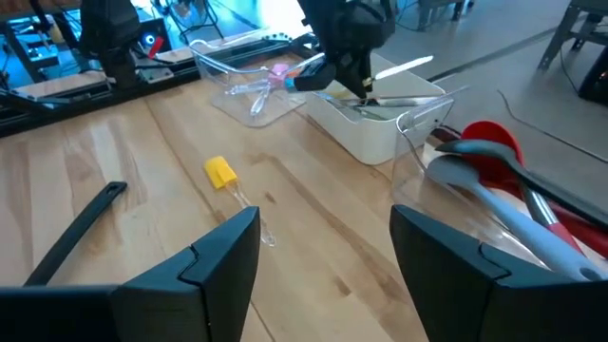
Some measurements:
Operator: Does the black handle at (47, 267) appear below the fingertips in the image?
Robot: yes
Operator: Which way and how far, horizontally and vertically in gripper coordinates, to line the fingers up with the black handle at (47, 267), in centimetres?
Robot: left 26.3 cm, down 14.4 cm
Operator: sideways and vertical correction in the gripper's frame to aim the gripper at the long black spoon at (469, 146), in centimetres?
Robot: right 18.3 cm, down 4.6 cm
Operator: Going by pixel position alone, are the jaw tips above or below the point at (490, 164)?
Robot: below
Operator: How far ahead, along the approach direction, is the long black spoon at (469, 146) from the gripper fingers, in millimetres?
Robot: 247 mm
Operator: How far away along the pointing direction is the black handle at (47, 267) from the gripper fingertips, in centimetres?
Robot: 15.4 cm
